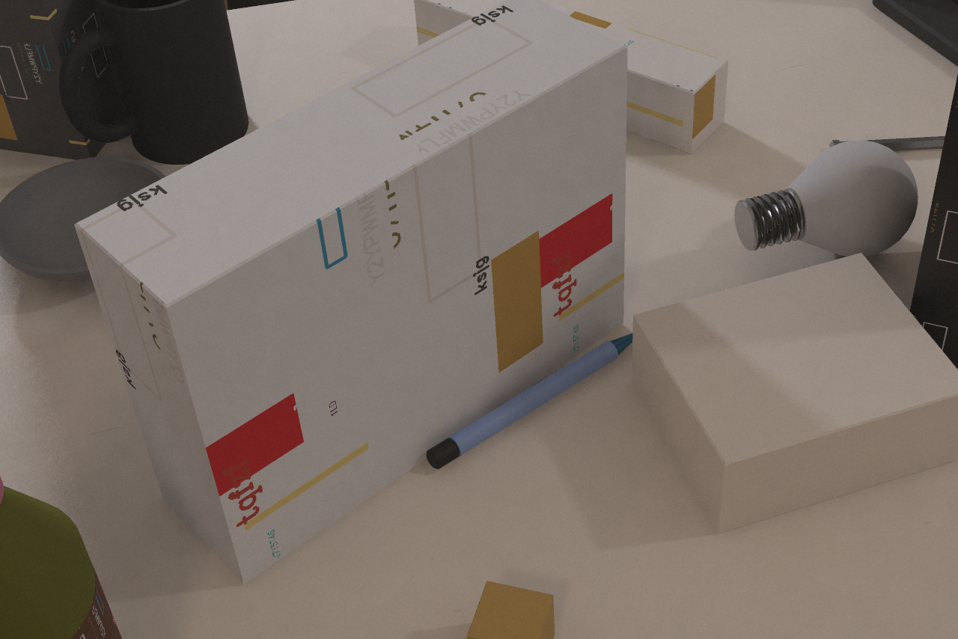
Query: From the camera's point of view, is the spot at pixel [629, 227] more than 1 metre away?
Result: no
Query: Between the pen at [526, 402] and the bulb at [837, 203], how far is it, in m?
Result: 0.177
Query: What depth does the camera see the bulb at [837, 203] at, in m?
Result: 0.679
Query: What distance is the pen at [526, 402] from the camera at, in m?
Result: 0.644
